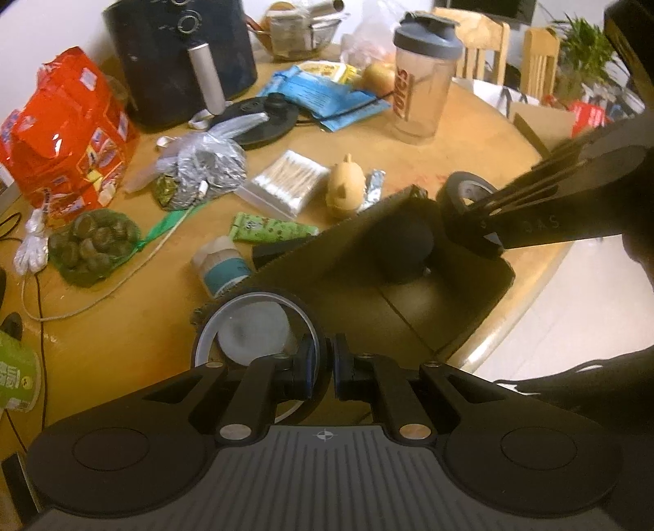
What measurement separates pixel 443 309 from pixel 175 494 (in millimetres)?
282

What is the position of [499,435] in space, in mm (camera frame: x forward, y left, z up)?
(53, -40, -37)

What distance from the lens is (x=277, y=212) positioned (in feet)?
1.13

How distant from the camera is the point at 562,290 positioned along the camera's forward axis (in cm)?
101.7

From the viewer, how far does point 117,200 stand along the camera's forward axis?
38.8 centimetres

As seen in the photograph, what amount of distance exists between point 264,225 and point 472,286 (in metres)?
0.23

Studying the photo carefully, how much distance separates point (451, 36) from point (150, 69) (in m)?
0.46

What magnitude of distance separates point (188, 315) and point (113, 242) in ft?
0.48

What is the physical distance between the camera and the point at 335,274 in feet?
0.99

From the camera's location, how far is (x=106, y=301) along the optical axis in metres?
0.30

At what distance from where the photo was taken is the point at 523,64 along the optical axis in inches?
27.98

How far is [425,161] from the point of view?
0.40m

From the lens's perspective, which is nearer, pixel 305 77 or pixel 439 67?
pixel 439 67

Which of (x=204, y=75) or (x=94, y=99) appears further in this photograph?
(x=204, y=75)

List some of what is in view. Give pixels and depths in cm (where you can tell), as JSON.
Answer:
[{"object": "clear jar", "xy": [254, 331]}, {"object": "cardboard box", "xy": [409, 311], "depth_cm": 28.3}]

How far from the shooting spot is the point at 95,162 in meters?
0.32

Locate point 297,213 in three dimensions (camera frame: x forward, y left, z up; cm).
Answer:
(34.4, 3.0, 6.8)

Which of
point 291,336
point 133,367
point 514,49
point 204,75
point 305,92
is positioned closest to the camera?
point 291,336
